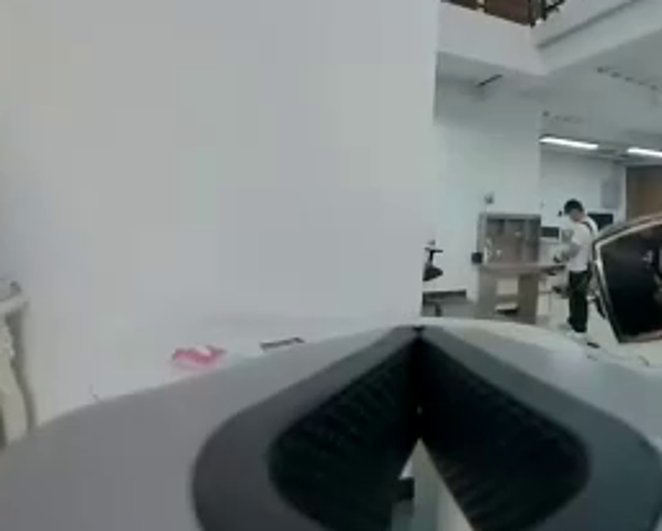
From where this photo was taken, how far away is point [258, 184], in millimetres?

1181

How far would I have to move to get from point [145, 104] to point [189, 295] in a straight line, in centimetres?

57.6

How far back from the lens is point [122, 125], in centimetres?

108.2

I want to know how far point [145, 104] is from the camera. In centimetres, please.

108.2

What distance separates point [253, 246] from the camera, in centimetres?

121.1

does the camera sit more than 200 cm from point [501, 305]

yes

